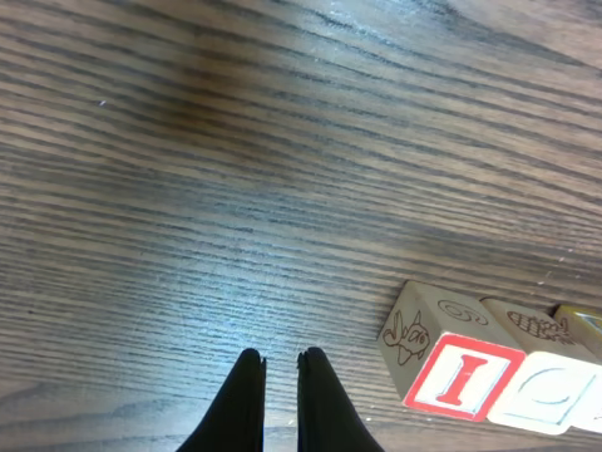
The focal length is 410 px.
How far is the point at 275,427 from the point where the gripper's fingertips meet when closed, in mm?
90

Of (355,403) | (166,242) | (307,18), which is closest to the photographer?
(307,18)

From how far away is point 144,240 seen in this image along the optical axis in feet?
0.432

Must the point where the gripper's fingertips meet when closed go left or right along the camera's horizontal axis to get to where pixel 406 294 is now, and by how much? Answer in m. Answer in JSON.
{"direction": "right", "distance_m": 0.044}

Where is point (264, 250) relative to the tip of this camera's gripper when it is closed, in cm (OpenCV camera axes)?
(-0.6, -2.6, 4.3)

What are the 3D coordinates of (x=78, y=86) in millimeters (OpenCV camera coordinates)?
(-64, -40, 112)

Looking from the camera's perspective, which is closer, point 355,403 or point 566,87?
point 566,87

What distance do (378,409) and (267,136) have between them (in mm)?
122

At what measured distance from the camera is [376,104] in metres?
0.123

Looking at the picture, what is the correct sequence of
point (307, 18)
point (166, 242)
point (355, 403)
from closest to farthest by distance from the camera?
point (307, 18)
point (166, 242)
point (355, 403)

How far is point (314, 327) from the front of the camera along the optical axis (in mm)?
152

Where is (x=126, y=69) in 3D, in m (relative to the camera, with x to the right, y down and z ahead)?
(-0.049, -0.044, 0.112)

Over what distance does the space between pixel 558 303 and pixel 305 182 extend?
0.357 feet

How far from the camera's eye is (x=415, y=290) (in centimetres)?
14.2

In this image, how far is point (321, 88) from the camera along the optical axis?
0.393ft

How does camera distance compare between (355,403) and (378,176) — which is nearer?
(378,176)

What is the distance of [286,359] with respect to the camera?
156 millimetres

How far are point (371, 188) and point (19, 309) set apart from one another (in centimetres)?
12.9

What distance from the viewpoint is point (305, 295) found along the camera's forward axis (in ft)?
0.479

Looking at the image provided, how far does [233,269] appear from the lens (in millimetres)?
139

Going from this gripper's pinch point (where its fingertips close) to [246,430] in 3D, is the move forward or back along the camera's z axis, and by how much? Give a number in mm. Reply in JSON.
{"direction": "back", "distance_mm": 34}

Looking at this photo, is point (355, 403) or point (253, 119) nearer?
point (253, 119)

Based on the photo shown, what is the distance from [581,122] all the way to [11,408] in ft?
0.749

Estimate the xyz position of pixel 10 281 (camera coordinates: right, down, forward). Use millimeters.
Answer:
(-99, 19, 132)

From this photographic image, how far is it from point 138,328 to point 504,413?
0.419 feet

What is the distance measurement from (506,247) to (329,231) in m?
0.064

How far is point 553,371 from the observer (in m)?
0.131
